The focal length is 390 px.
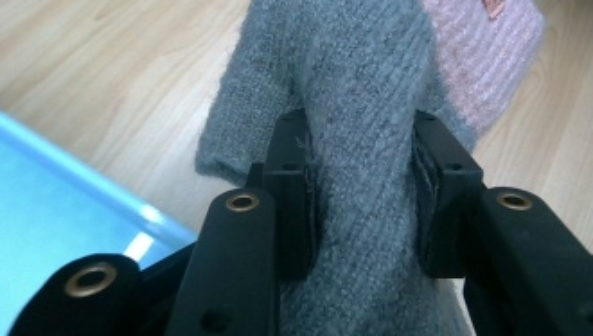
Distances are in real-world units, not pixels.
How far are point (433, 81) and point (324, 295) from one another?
0.060 metres

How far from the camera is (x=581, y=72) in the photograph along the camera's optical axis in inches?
10.99

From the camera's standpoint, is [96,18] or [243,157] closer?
[243,157]

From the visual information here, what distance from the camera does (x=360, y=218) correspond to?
85 millimetres

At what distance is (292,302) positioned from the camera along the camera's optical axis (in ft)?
0.286

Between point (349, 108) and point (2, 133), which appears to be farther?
point (2, 133)

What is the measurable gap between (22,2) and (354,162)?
0.328m

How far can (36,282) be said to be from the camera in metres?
0.231

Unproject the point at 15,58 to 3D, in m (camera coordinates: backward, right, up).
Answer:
(-0.284, -0.195, 0.077)

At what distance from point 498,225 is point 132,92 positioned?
0.262m

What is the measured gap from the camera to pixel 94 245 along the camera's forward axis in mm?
237

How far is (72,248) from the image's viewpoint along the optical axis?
237 mm

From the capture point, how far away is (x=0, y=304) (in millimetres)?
227

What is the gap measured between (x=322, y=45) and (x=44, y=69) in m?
0.262

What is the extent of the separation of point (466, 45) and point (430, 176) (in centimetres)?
4.1

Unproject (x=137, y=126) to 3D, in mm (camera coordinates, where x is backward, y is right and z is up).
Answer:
(-265, -104, 28)

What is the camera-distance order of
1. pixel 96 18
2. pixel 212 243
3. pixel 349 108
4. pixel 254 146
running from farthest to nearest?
pixel 96 18 > pixel 254 146 > pixel 349 108 > pixel 212 243

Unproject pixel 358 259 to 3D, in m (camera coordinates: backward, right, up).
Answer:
(-0.084, 0.013, -0.020)

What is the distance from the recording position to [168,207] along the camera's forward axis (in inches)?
9.69

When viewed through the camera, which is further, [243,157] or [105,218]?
[105,218]

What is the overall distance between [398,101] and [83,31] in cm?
28.3

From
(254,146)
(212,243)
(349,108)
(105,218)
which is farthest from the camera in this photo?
(105,218)

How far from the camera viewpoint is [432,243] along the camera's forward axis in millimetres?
83
